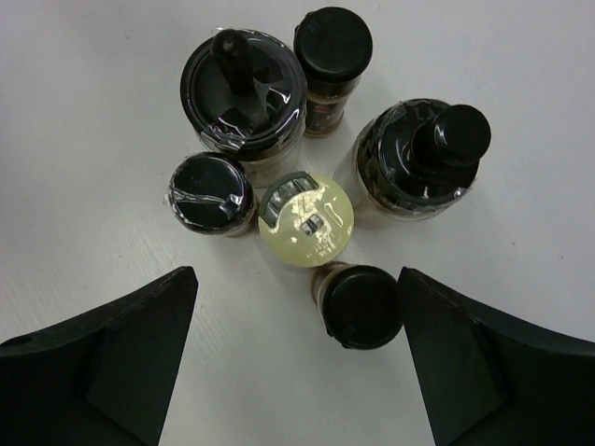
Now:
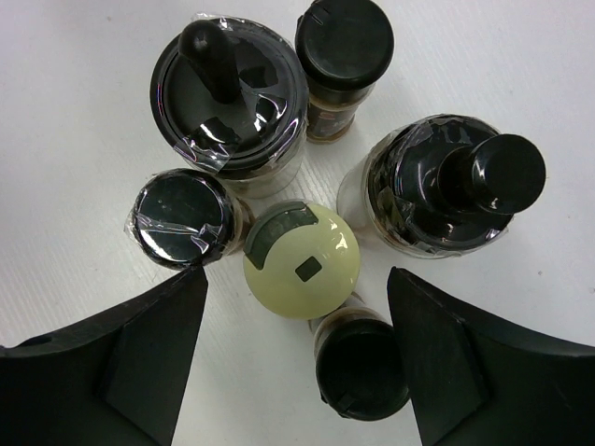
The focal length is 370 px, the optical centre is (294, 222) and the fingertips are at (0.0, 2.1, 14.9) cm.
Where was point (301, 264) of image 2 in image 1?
[306, 221]
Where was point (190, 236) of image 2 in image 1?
[218, 205]
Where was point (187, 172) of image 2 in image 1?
[212, 154]
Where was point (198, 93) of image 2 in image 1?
[219, 89]
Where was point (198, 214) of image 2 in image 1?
[224, 187]
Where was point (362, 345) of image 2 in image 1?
[360, 285]
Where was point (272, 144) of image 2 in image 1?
[280, 127]
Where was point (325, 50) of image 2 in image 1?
[318, 51]
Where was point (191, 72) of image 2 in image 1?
[216, 70]
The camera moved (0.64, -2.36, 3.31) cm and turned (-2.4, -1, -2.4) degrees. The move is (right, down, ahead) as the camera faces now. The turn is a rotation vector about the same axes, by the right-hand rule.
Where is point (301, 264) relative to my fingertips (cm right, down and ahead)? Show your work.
Match in image 1: (306, 221)
Lens distortion: small
Without the rotation = (306, 221) rotated by (2.4, 1, 2.4) degrees = (313, 206)
Disparity in y = 206 − 264 = -58 px
Pixels from centre = 206 − 222 = -16 px
Depth = (focal length × move down − pixels from centre × move ahead) / disparity = (370 × (-2.36) − (-16) × 3.31) / (-58) = (-873.2 − (-52.96)) / (-58) = -820.24 / (-58) = 14.1 cm
Right of the camera = (x − centre x) × depth / focal length = (301 − 294) × 14.1 / 370 = 0.3 cm
Down from the camera = (y − centre y) × depth / focal length = (264 − 222) × 14.1 / 370 = 1.6 cm
Offset = (right, down, depth) − fingertips = (0.3, 1.6, 14.1) − (0.0, 2.1, 14.9) = (0.3, -0.5, -0.8) cm
Would closing now pinch that exact spot? yes
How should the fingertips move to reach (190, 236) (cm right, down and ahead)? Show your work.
Match in image 1: (218, 205)
Lens distortion: small
Without the rotation = (218, 205) rotated by (2.4, 1, 2.4) degrees = (226, 186)
Disparity in y = 186 − 236 = -50 px
Pixels from centre = 186 − 222 = -36 px
Depth = (focal length × move down − pixels from centre × move ahead) / disparity = (370 × (-2.36) − (-36) × 3.31) / (-50) = (-873.2 − (-119.16)) / (-50) = -754.04 / (-50) = 15.1 cm
Right of the camera = (x − centre x) × depth / focal length = (190 − 294) × 15.1 / 370 = -4.2 cm
Down from the camera = (y − centre y) × depth / focal length = (236 − 222) × 15.1 / 370 = 0.6 cm
Offset = (right, down, depth) − fingertips = (-4.2, 0.6, 15.1) − (0.0, 2.1, 14.9) = (-4.2, -1.5, 0.2) cm
Would closing now pinch that exact spot? maybe
